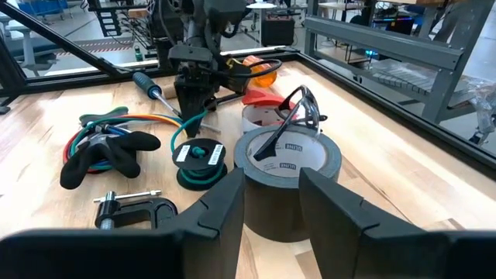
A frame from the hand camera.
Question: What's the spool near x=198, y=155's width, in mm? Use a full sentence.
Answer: A gripper closing on the spool near x=198, y=155 needs an opening of about 60 millimeters.

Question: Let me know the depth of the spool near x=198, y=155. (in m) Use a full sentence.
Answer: The spool near x=198, y=155 has a depth from the camera of 0.32 meters.

